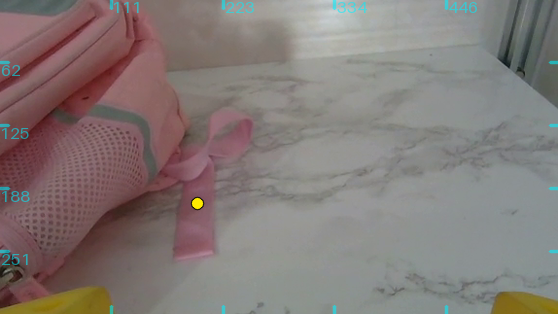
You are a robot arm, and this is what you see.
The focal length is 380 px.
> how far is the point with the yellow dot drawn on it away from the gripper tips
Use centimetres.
19.9 cm
